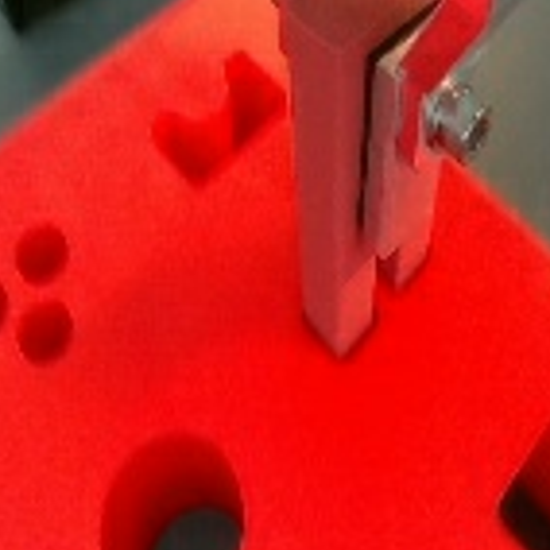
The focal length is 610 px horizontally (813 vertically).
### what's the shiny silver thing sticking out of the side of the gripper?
a metal bolt

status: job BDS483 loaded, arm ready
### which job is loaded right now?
BDS483

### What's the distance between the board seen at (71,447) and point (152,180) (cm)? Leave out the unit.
6.8

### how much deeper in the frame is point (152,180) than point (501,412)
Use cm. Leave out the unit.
3.4

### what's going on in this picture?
a gripper is reaching down to a bright red board that has several differently shaped holes cut into it.

